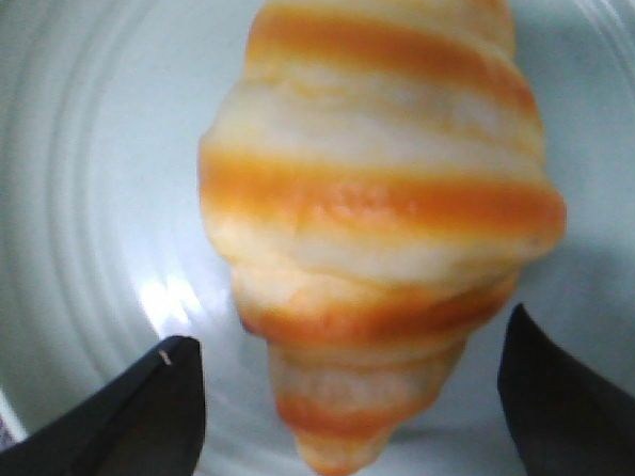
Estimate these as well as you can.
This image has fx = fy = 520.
In the gripper's forward direction, the gap from the tips to the plate @ (117, 70) measures 5.3 cm.
With the gripper as reference, the plate @ (117, 70) sits to the left.
In the wrist camera image, the vertical offset of the plate @ (117, 70) from the gripper's pointing line is 6.0 cm up.
The horizontal and vertical correction to target the bread @ (380, 201) is 0.5 cm right and 4.0 cm up.
